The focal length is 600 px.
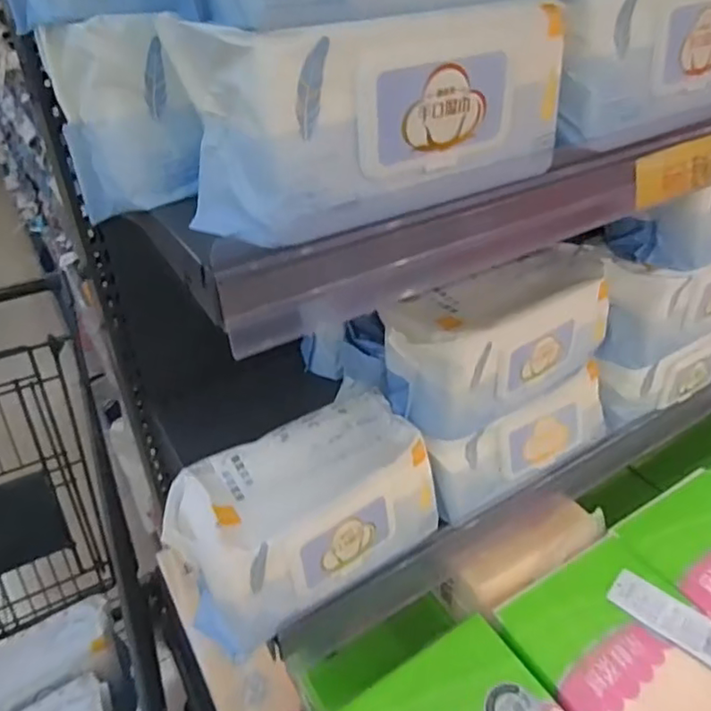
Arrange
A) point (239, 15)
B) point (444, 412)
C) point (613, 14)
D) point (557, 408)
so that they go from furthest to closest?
point (557, 408), point (444, 412), point (613, 14), point (239, 15)

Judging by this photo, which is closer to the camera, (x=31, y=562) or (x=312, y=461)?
(x=312, y=461)

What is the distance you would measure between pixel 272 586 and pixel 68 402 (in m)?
0.73

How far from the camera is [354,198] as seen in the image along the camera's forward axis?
0.993 feet

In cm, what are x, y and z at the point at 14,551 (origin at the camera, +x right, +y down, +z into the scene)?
(-58.8, 33.6, 103.5)

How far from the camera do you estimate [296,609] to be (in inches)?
18.32

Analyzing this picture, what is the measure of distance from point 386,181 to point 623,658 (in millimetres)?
444

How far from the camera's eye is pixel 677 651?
0.52 m

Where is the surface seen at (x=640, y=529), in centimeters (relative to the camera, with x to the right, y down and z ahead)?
(28.1, 17.1, 60.3)

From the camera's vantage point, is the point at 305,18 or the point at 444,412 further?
the point at 444,412

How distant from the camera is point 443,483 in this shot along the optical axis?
0.53m

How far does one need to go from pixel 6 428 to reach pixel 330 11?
960mm

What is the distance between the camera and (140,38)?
0.996 feet

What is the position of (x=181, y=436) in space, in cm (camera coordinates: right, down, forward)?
(-21.1, 9.7, 72.1)

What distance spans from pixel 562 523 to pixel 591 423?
10.5 centimetres

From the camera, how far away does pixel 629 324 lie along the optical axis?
559 millimetres

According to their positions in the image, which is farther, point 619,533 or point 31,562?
point 31,562

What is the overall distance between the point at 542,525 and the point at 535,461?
9.4cm

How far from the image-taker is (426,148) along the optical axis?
12.08 inches

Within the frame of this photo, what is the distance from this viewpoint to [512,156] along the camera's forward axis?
347 mm

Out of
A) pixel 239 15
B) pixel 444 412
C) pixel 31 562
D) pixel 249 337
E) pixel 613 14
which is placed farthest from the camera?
pixel 31 562

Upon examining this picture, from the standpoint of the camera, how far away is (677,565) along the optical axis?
22.75 inches

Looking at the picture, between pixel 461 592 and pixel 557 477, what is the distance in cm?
14.6
